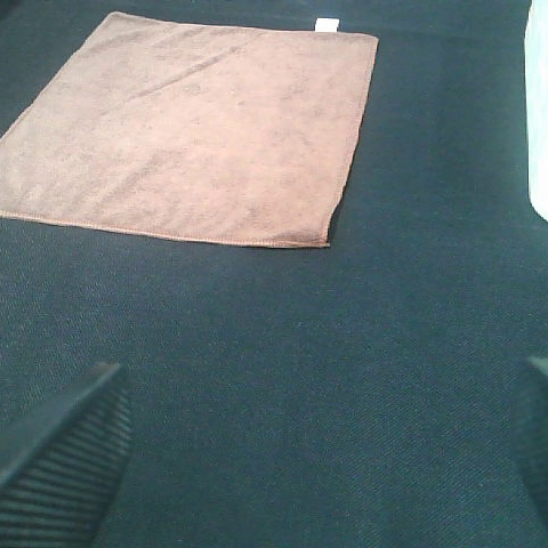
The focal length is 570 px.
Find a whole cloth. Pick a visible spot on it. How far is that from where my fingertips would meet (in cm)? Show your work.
Where the fingertips would meet: at (319, 402), depth ≈ 12.0 cm
Whole cloth: at (182, 126), depth ≈ 56.1 cm
Ahead = object depth - fingertip depth = 56.1 - 12.0 = 44.1 cm
Right of the fingertips ≈ -13.4 cm
Down from the fingertips ≈ -15.7 cm
Distance = √(ahead² + right² + down²) = √(44.1² + (-13.4)² + (-15.7)²) = 48.7 cm
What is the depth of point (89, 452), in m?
0.100
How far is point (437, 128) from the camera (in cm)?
55.9
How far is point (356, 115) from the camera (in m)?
0.571
